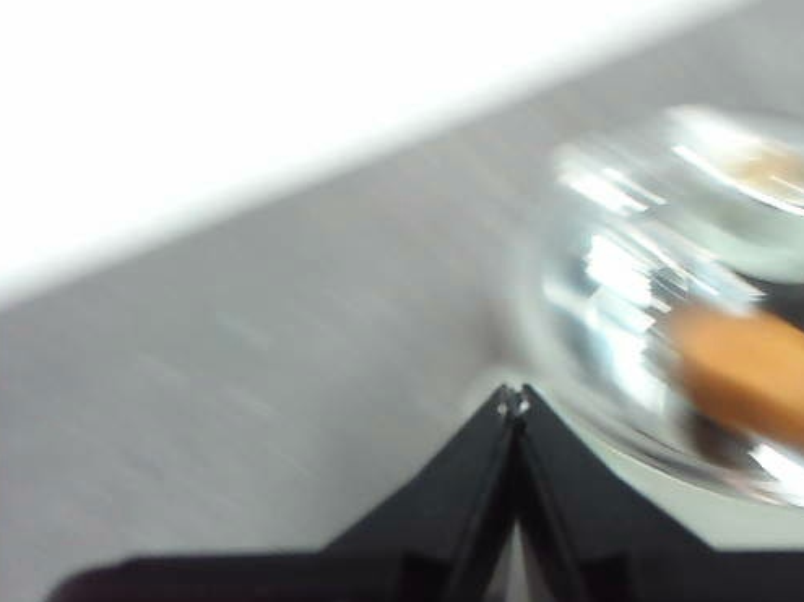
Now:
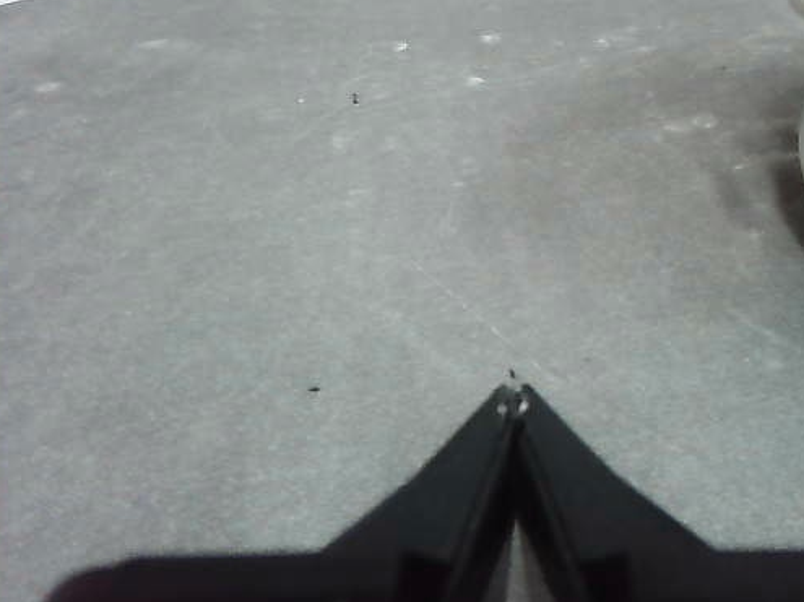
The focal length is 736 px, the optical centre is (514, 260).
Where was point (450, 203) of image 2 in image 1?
hidden
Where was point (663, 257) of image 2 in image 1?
hidden
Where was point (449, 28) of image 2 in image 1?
[192, 334]
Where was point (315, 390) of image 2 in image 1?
out of view
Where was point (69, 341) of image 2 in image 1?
out of view
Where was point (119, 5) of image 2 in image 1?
out of view
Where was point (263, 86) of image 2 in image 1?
[33, 484]
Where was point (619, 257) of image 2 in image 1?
hidden
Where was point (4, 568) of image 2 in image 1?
out of view
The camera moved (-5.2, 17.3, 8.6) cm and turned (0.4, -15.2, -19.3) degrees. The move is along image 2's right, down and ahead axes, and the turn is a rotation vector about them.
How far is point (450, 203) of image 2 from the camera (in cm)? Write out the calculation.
In image 1: hidden, so can't triangulate
Depth by eye ≈ 35.8 cm
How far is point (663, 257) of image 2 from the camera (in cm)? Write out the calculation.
In image 1: hidden, so can't triangulate
Depth by eye ≈ 31.6 cm
